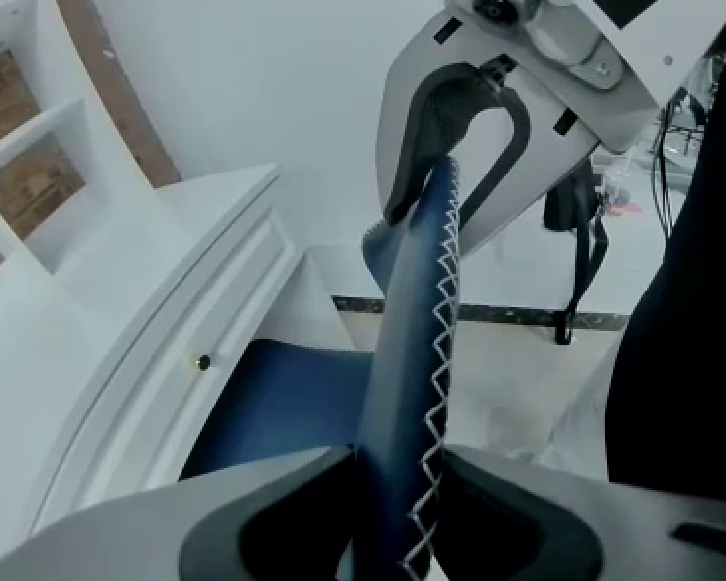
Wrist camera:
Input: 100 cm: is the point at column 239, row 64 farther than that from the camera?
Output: No
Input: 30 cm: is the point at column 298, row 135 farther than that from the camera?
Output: Yes
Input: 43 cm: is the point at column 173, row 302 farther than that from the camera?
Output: No
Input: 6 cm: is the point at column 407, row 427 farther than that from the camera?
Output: Yes
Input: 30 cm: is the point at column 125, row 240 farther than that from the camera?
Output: Yes
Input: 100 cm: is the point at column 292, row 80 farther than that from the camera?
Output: No
